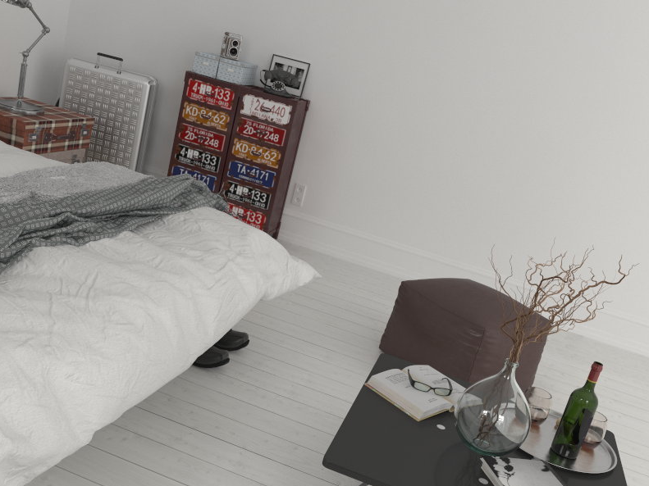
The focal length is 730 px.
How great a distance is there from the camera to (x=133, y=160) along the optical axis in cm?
478

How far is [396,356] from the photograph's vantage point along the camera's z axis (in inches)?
131

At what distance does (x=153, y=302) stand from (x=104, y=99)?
2.98 meters

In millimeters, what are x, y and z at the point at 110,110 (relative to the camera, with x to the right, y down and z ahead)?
(-1397, -866, 4714)

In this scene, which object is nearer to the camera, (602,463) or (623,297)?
(602,463)

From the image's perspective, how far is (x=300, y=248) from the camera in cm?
477

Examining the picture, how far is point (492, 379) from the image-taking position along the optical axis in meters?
2.05

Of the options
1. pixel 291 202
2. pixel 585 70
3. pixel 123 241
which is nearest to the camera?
pixel 123 241

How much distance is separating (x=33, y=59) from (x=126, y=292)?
10.9 ft

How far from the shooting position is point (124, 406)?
1.83 m

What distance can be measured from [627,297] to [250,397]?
106 inches

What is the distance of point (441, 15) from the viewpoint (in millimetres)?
4346

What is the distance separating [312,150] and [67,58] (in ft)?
6.14

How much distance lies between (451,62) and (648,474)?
8.31 feet

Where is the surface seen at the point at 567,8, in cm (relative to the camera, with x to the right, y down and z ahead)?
(136, -132, 417)

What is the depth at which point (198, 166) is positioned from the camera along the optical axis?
4633 millimetres

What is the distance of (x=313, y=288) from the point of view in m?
4.07

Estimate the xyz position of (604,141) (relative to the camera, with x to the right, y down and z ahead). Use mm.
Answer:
(1608, -584, 4255)

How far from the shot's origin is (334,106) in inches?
182

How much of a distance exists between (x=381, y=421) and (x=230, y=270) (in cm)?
79

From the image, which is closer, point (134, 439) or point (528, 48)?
point (134, 439)

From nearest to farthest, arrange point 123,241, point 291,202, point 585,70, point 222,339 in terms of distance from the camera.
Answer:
point 123,241 → point 222,339 → point 585,70 → point 291,202

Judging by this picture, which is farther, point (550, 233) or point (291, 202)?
point (291, 202)
